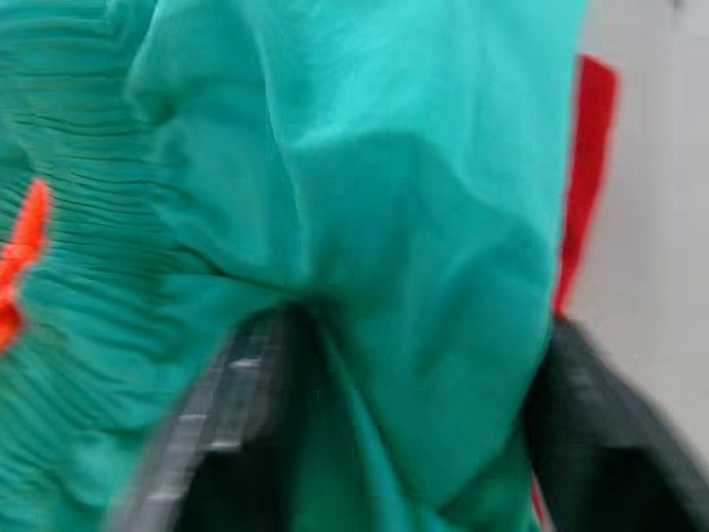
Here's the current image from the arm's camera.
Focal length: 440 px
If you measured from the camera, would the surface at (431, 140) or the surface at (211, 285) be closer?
surface at (431, 140)

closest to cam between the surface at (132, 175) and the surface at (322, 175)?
surface at (322, 175)

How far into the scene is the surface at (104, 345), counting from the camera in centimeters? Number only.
9.4

